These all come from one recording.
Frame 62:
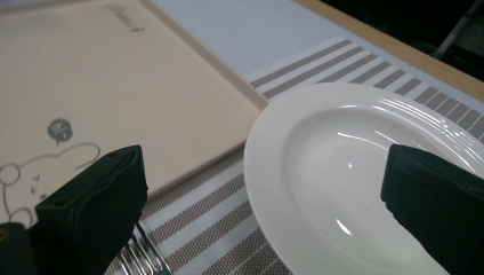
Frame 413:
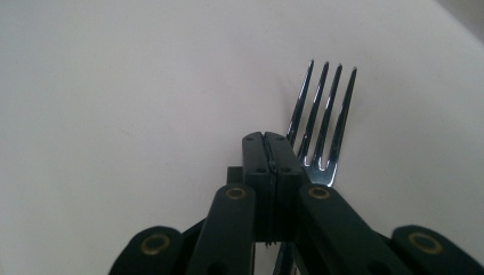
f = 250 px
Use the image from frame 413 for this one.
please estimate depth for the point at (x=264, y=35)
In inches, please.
Approx. 5.1 inches.

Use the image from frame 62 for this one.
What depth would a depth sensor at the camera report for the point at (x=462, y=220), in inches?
Approx. 2.5 inches.

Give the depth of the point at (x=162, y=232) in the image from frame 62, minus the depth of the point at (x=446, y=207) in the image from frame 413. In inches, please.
3.1 inches.

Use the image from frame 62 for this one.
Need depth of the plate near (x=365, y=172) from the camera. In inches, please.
Approx. 8.6 inches.

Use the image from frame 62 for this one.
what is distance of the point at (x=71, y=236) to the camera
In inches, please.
Approx. 2.2 inches.

